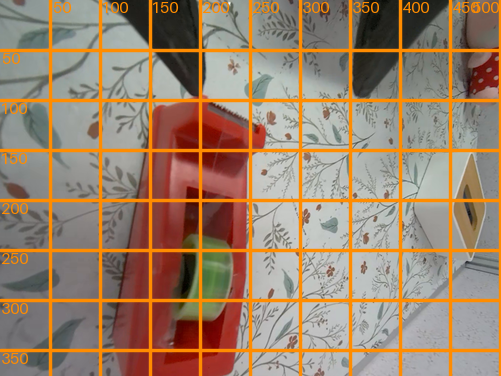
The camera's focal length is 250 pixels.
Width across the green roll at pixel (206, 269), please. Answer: 2.6 cm.
